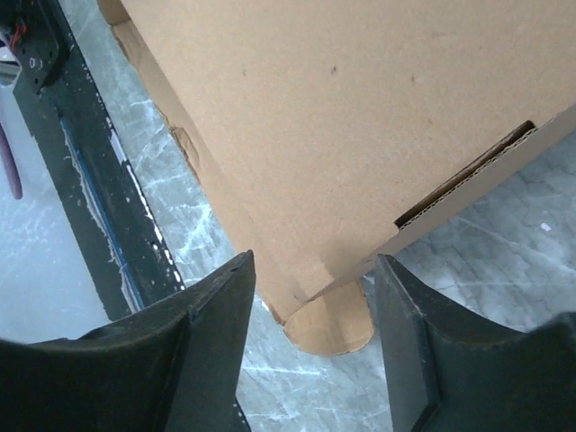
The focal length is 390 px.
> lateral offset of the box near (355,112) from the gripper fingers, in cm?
Estimate: 1.6cm right.
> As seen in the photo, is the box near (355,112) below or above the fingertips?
In the photo, the box near (355,112) is above the fingertips.
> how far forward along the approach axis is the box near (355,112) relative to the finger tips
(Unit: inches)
Approx. 2.1in.
